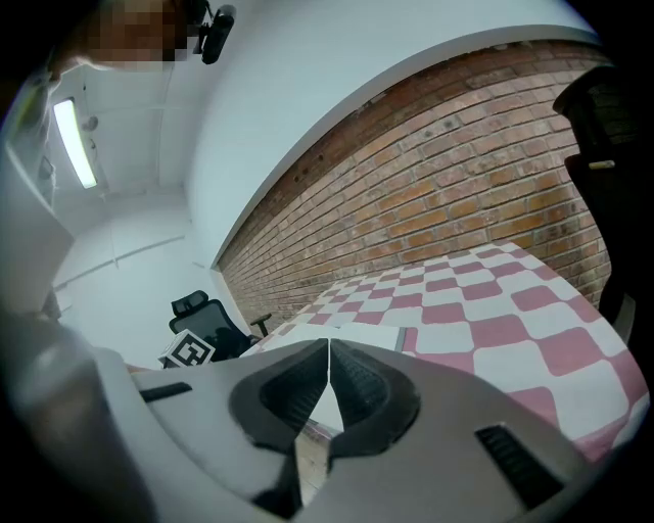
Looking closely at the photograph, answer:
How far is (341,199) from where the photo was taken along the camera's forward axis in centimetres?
68.9

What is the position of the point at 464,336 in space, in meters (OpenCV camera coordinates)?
(0.214, 0.118, 0.182)

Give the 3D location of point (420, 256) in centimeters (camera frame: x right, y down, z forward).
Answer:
(37.0, -2.1, 56.7)

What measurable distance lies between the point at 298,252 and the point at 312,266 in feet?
0.418

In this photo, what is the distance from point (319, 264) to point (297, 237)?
0.216m

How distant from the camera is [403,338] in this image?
0.246m

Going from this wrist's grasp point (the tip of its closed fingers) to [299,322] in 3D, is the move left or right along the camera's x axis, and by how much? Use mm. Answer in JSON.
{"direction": "left", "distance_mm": 94}

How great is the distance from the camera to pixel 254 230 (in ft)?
3.979

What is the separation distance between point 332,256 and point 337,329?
49.0 cm

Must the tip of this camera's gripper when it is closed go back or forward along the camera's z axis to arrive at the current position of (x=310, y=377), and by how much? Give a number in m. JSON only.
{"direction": "back", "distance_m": 0.030}

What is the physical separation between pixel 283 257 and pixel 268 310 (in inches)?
31.76

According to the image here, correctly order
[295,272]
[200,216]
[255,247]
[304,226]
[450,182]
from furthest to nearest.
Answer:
[200,216], [255,247], [295,272], [304,226], [450,182]

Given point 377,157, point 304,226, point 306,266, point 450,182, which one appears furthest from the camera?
point 306,266

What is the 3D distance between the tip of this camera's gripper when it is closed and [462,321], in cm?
27.0

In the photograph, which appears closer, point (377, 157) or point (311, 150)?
point (377, 157)

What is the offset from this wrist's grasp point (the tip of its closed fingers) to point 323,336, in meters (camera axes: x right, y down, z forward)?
(-0.006, 0.140, 0.270)

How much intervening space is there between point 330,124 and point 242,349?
1699 millimetres

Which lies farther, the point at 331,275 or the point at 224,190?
the point at 224,190

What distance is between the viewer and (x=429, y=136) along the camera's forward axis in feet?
1.308

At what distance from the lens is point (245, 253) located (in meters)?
1.462

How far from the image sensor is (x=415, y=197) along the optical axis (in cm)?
51.0

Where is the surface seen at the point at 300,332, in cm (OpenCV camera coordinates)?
(-8.4, 21.6, 44.4)

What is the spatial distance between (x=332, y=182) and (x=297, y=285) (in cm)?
72.9

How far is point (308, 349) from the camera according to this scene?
88mm

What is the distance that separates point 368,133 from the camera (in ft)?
1.681

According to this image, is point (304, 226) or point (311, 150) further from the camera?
point (304, 226)

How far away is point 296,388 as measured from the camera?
0.215 ft
